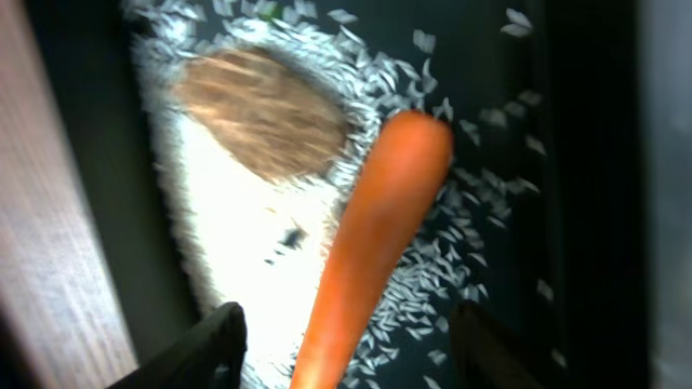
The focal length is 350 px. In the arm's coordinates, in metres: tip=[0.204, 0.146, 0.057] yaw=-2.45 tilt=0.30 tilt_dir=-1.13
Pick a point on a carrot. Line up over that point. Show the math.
Carrot: at (347, 312)
Where the gripper would land: (338, 267)
Error right in the image ≈ 0.004 m
Error up in the image ≈ -0.019 m
Image right, in the arm's axes = (cos(yaw), sin(yaw)) = (cos(-2.45), sin(-2.45)) = (-0.770, -0.638)
Image up, in the arm's axes = (-sin(yaw), cos(yaw)) = (0.638, -0.770)
Move = error right × image right + error up × image up = 0.004 × (-0.770, -0.638) + (-0.019) × (0.638, -0.770) = (-0.015, 0.012) m
New position = tip + move = (0.204, 0.146) + (-0.015, 0.012) = (0.189, 0.158) m
Distance to move = √((-0.015)² + 0.012²) = 0.019 m
Lined up before moving (within 0.02 m)? 0.019 < 0.02, so yes
